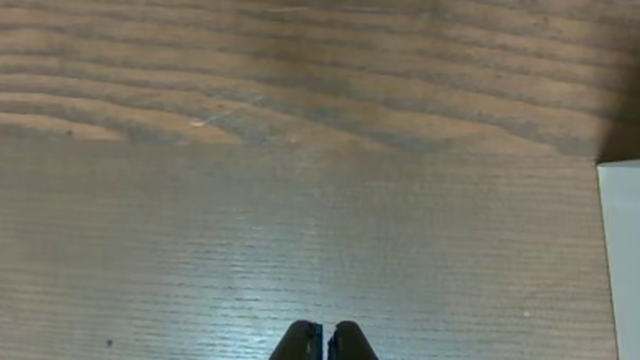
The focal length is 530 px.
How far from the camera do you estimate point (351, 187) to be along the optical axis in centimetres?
27.3

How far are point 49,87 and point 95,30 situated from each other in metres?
0.037

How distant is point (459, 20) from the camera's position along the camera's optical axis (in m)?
0.271

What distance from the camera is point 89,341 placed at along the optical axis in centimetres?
27.3

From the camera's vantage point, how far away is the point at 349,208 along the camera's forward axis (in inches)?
10.75

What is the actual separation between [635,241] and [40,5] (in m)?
0.311

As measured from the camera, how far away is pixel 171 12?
268 mm

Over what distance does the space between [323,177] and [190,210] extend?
0.228ft

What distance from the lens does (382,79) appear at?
10.67 inches

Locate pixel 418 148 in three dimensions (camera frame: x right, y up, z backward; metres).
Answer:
(0.050, 0.016, -0.272)

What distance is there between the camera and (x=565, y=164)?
0.899 ft

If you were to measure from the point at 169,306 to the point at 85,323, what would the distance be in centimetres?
4.4

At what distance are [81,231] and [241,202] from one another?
0.083 metres

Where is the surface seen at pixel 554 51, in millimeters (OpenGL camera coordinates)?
(121, 66, -272)

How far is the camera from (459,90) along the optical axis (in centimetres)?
27.2

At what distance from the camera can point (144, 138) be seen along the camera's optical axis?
0.886ft

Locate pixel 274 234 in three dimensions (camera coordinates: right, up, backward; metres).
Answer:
(-0.023, -0.028, -0.273)

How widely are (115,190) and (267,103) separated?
0.089 metres
